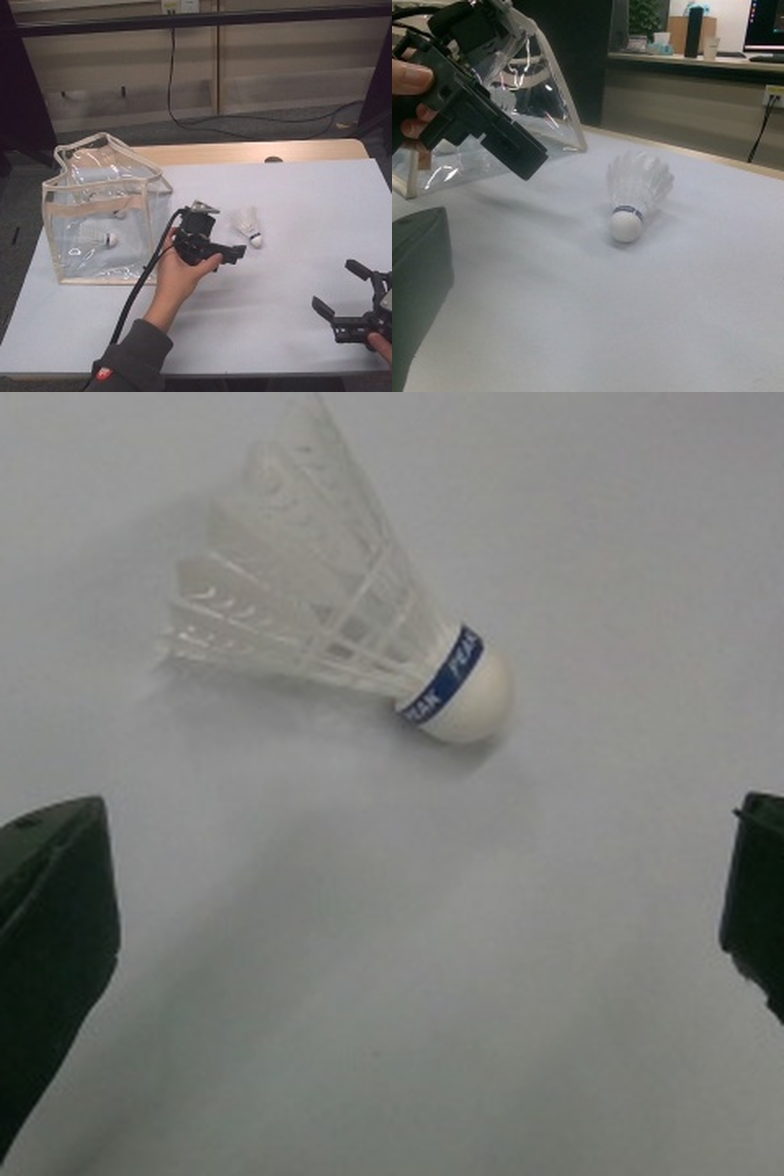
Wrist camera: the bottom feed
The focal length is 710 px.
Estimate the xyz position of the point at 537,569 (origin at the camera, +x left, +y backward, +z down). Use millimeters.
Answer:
(-45, -225, -67)

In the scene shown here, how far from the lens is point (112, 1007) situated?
131mm

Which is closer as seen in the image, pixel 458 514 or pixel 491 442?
pixel 458 514

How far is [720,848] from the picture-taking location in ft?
0.63

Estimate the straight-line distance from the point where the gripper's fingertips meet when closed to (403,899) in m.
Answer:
0.05

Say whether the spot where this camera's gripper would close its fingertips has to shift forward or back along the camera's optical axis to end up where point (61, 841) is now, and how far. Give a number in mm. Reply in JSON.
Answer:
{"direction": "back", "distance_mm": 33}

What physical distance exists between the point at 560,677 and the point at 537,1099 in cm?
11.3

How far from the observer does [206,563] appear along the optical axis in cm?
13.3

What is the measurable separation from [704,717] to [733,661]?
0.03m

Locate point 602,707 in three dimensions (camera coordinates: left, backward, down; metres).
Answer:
(-0.059, -0.204, -0.022)

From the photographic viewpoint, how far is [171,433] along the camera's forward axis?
0.686ft

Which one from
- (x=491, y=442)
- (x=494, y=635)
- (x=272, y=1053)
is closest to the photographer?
(x=272, y=1053)

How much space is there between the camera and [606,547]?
0.789 feet

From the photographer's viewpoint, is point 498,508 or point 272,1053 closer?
point 272,1053

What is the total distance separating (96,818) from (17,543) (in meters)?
0.12

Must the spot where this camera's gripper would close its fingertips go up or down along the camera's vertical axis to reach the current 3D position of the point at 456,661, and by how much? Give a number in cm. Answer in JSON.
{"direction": "up", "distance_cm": 3.5}

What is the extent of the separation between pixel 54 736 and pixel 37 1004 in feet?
0.31

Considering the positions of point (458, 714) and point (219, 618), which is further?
point (458, 714)

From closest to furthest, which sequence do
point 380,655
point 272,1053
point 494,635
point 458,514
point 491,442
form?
point 272,1053, point 380,655, point 494,635, point 458,514, point 491,442

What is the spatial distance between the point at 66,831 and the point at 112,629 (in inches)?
4.04

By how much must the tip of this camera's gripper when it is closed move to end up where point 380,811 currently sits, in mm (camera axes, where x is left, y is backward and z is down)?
(6, -54, -1)

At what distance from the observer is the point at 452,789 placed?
176 millimetres

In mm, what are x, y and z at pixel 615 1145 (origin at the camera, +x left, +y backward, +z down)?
(-45, -146, 73)

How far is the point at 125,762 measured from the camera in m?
0.15

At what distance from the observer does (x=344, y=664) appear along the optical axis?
0.515ft

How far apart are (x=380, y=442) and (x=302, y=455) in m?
0.11

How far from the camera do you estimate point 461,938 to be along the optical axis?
0.16 meters
